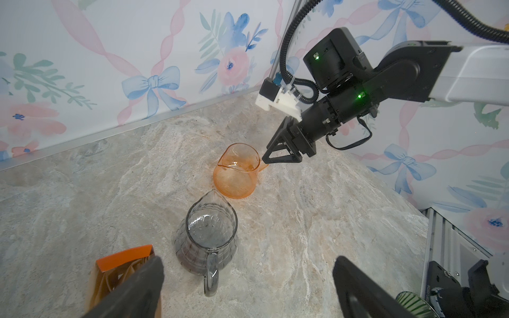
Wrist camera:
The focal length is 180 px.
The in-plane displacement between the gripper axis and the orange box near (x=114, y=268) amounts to 0.148 m left and 0.097 m down.
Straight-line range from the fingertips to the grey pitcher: 0.184 m.
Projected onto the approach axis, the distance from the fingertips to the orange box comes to 0.066 m.
